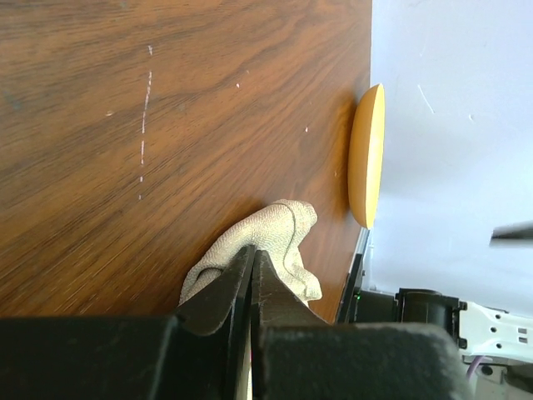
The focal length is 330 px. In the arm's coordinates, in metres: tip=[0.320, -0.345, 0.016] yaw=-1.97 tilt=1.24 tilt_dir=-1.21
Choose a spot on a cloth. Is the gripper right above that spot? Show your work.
Cloth: at (276, 229)
Spot straight below the gripper: (234, 253)
Gap right in the picture ≈ 0.020 m
Gap up in the picture ≈ 0.009 m
Picture right, in the arm's axes = (cos(yaw), sin(yaw)) = (cos(-1.97), sin(-1.97)) = (-0.389, -0.921)
Picture up, in the arm's axes = (-sin(yaw), cos(yaw)) = (0.921, -0.389)
Move = gap right × picture right + gap up × picture up = 0.020 × (-0.389, -0.921) + 0.009 × (0.921, -0.389) = (0.001, -0.022) m
Goal = tip + move = (0.320, -0.345) + (0.001, -0.022) = (0.321, -0.367) m
Length of the move = √(0.001² + (-0.022)²) = 0.022 m
Lined up (within 0.02 m)? 0.022 ≥ 0.02, so no
